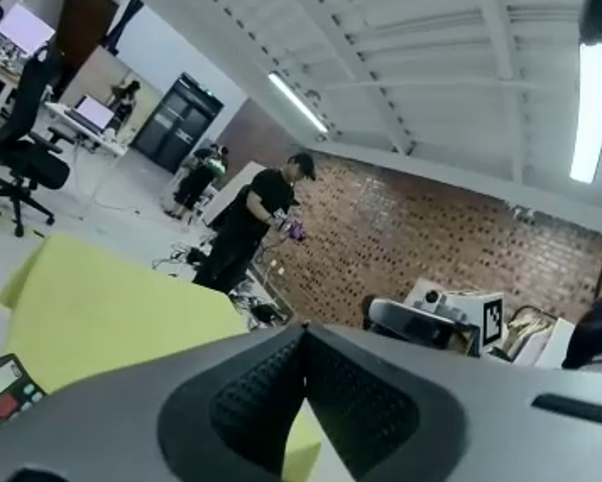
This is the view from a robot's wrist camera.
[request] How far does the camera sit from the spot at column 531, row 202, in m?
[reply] Roughly 1.958m from the viewpoint.
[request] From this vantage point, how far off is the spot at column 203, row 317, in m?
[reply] Somewhere near 0.731m.
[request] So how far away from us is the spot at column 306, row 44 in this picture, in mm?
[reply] 2419mm.
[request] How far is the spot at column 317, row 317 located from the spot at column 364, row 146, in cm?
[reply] I get 255.5cm.
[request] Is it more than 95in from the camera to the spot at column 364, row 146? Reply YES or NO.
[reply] YES
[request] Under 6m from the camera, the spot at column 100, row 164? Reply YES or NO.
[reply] YES
